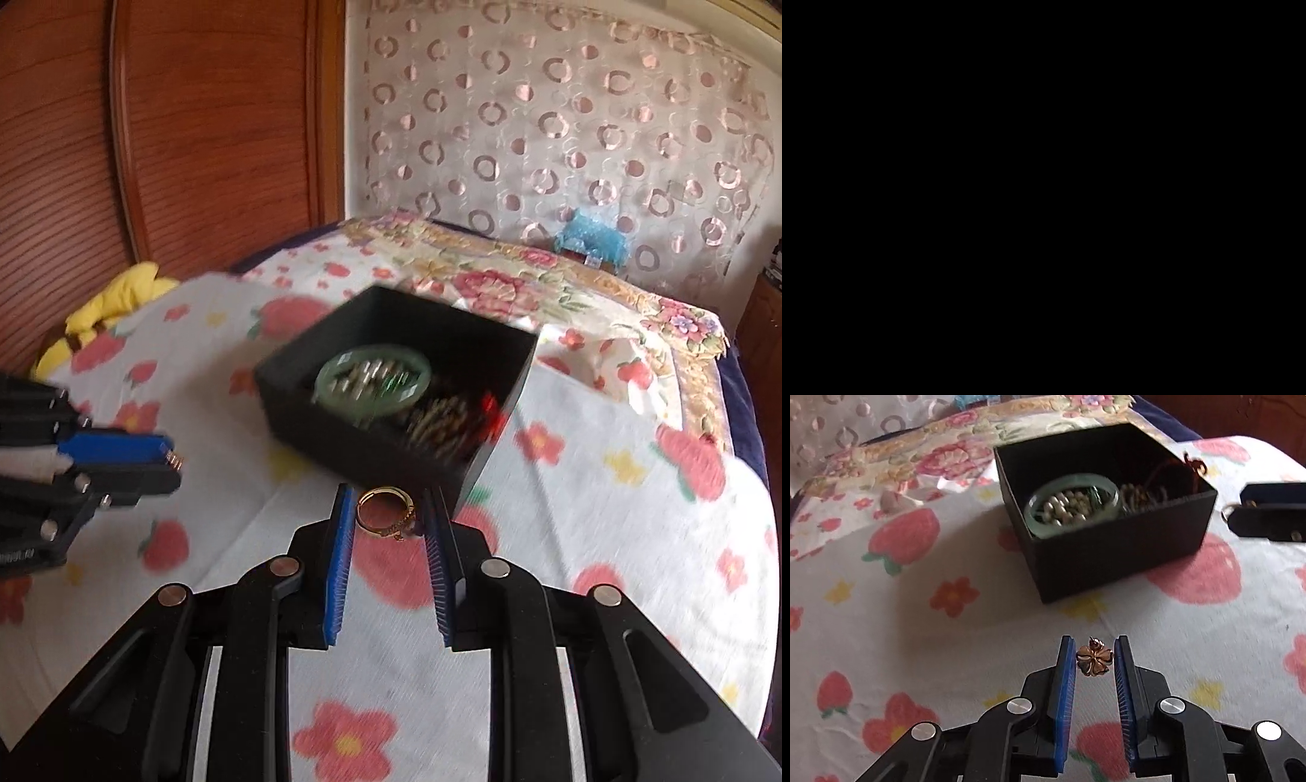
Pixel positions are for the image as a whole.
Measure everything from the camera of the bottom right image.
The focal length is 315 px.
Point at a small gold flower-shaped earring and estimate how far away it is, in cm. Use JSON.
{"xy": [1095, 661], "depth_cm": 12.7}
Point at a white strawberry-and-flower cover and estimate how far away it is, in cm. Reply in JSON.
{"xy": [1199, 629], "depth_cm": 18.9}
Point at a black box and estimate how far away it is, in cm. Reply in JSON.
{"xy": [1111, 548], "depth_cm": 18.7}
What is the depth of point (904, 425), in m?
1.55
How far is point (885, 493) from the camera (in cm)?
77.0
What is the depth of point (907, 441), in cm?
102.1
